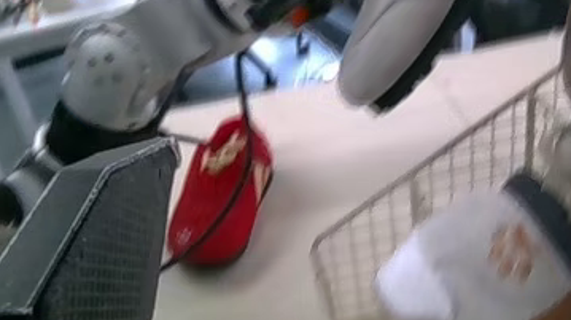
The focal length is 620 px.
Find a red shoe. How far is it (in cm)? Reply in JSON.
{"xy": [210, 226], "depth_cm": 49.4}
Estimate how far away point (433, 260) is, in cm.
19.4
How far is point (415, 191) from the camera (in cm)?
35.6
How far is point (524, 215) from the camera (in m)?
0.19
